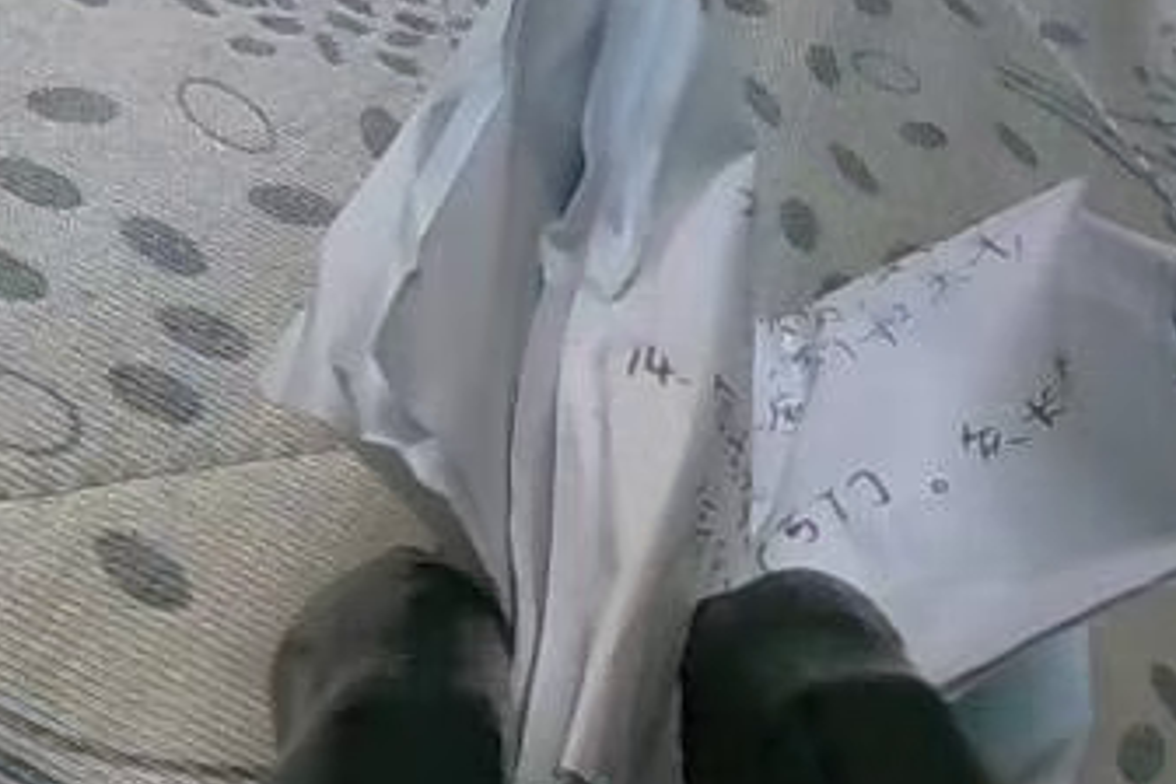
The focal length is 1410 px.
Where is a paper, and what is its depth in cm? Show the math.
Location: (988, 432)
Opposite edges: (398, 143), (1089, 719)
Span in the image = √((1089 − 398)² + (719 − 143)²) = 900 px
Physical span ≈ 8.4 cm
Distance = focal length × physical span / span in the image = 1410 × 8.4 / 900 = 13.2 cm
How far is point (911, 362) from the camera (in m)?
0.127
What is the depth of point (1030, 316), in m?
0.123
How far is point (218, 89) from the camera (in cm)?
14.6
